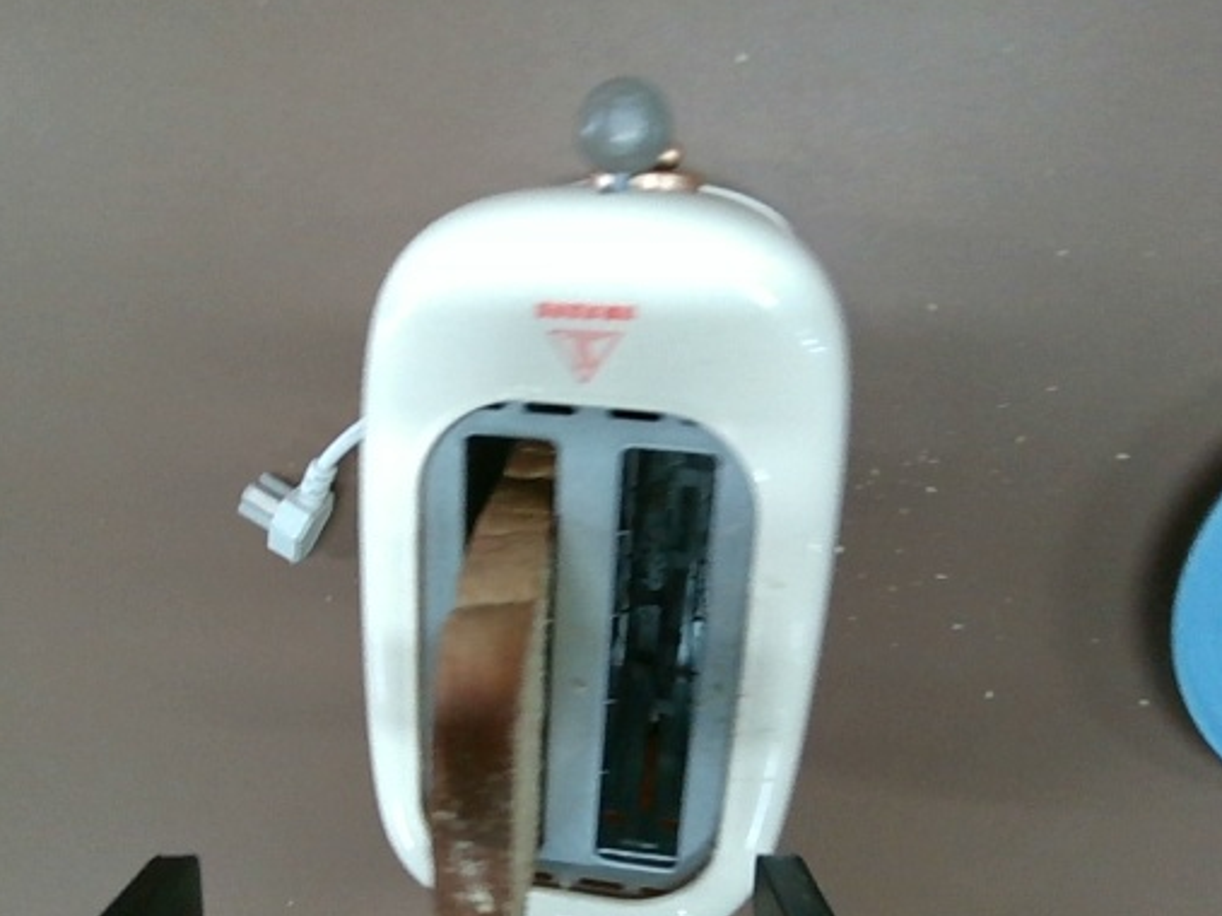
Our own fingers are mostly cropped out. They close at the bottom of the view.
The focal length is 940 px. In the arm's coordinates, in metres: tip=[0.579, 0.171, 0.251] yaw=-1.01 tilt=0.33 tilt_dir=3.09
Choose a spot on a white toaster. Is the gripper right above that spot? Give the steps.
White toaster: pixel (608, 558)
Where the gripper would land: (532, 734)
Gap right in the image ≈ 0.009 m
Gap up in the image ≈ 0.017 m
Image right, in the arm's axes = (cos(yaw), sin(yaw)) = (cos(-1.01), sin(-1.01)) = (0.532, -0.847)
Image up, in the arm's axes = (-sin(yaw), cos(yaw)) = (0.847, 0.532)
Move = gap right × image right + gap up × image up = 0.009 × (0.532, -0.847) + 0.017 × (0.847, 0.532) = (0.019, 0.001) m
Goal = tip + move = (0.579, 0.171) + (0.019, 0.001) = (0.598, 0.172) m
Distance to move = √(0.019² + 0.001²) = 0.019 m
Lined up (within 0.02 m)? 0.019 < 0.02, so yes
